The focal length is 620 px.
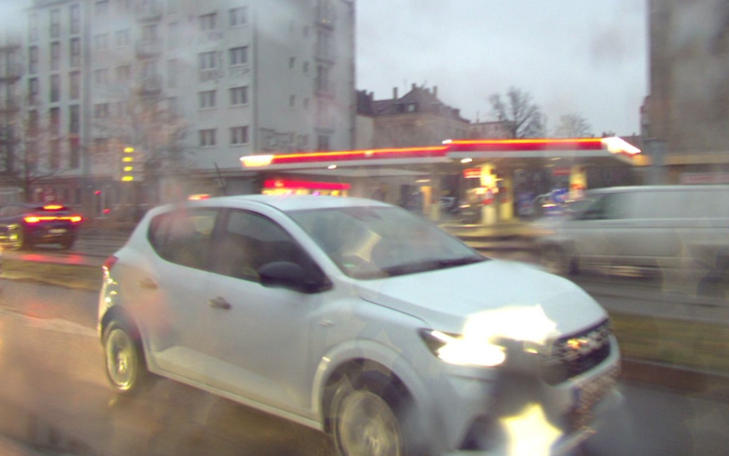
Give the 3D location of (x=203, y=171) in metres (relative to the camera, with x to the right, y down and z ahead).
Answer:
(-11.69, -4.07, 46.43)

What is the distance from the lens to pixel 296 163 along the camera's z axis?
1579 inches

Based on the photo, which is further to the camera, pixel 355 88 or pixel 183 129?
pixel 355 88

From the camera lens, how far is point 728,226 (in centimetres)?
1187

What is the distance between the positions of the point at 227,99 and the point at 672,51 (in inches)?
1187

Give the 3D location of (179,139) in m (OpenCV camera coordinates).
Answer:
(-13.90, -6.58, 47.75)

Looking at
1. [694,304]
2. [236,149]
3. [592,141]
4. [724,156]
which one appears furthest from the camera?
[236,149]

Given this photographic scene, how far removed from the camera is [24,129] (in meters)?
57.6

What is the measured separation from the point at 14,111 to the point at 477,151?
4673cm

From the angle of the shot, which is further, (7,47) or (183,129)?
(7,47)

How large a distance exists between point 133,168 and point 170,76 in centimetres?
1155

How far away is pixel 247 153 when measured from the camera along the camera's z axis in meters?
44.3

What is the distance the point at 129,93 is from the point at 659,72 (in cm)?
3929

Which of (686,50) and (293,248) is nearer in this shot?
(293,248)

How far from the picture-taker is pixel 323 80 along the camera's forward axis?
5058 centimetres

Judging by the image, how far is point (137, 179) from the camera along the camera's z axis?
3963 cm

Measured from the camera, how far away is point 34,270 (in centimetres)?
1207

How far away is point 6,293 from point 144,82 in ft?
140

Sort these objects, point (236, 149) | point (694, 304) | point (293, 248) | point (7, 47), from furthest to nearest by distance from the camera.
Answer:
point (7, 47) > point (236, 149) > point (694, 304) > point (293, 248)

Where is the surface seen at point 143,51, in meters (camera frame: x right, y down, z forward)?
(-17.25, -13.49, 49.45)

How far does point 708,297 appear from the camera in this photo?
1205 cm

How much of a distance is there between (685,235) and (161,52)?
4423cm

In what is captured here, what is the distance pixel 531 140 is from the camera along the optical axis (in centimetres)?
3061
